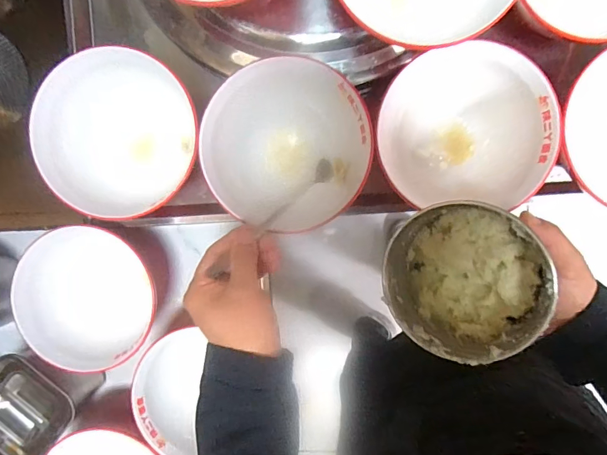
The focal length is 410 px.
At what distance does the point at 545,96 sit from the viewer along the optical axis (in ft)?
1.305

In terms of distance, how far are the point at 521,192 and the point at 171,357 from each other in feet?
1.454

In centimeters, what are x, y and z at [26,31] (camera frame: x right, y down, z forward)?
(-34.3, -24.2, 51.1)

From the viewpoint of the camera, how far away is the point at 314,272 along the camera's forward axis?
3.986ft

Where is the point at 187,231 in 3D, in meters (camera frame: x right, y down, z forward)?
(-0.165, 0.006, 0.589)

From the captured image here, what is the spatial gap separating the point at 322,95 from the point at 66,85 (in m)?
0.264

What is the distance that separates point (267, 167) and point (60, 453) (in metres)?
0.450

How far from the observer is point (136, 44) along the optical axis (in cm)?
51.5

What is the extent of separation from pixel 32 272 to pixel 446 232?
474mm

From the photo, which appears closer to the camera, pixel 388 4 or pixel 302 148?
pixel 388 4

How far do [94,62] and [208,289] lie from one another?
0.274 m

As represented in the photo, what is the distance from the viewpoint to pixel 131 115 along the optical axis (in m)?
0.464

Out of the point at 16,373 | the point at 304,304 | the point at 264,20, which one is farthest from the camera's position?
the point at 304,304

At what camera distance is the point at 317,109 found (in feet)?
1.509

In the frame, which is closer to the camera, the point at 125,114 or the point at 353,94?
the point at 353,94

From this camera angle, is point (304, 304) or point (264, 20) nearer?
point (264, 20)

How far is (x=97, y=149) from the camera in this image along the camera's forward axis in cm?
45.2

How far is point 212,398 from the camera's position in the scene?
0.333 meters

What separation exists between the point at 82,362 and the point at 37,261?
139 millimetres

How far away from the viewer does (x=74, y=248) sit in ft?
1.692

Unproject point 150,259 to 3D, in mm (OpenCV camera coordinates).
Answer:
(-203, 43, 549)

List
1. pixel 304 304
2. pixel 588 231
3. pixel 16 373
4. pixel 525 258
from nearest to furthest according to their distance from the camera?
pixel 525 258, pixel 16 373, pixel 304 304, pixel 588 231

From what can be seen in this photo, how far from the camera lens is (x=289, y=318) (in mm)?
1284
